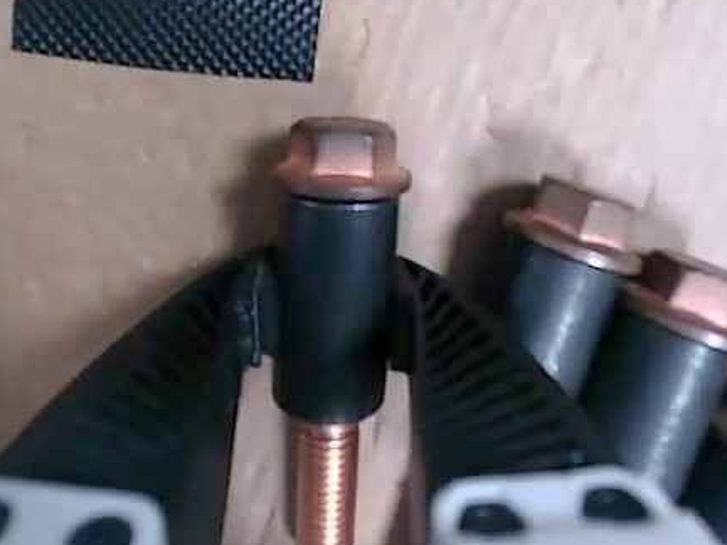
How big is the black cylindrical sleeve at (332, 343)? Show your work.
True span ≈ 3.6 cm
Opposite edges: (329, 423), (340, 202)
Span in the image = √((340 - 329)² + (423 - 202)²) = 221 px
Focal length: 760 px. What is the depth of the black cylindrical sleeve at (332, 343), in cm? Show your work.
Distance from the camera = focal length × true span / span in the image = 760 × 3.6 / 221 = 12.4 cm
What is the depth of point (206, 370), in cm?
10.1
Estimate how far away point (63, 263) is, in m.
0.134
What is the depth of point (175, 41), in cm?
12.9
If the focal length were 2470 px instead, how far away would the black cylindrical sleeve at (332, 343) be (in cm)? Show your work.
Distance from the camera = focal length × true span / span in the image = 2470 × 3.6 / 221 = 40.2 cm
